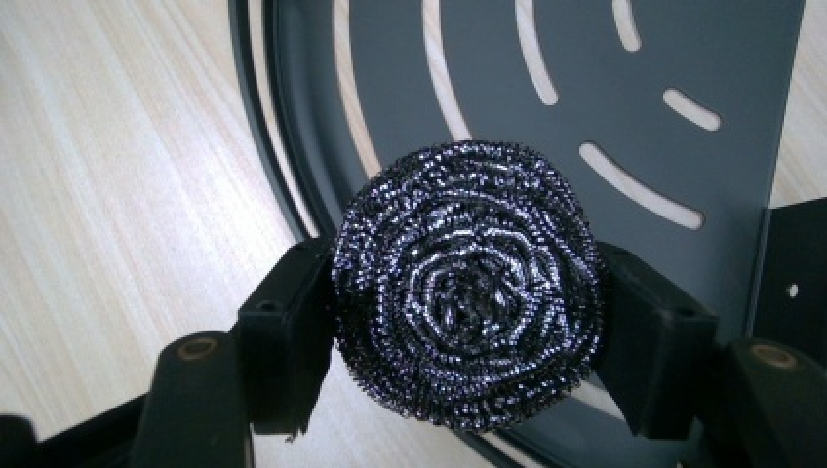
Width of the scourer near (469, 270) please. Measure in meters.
about 0.046 m
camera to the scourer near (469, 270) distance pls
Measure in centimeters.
about 6.5 cm
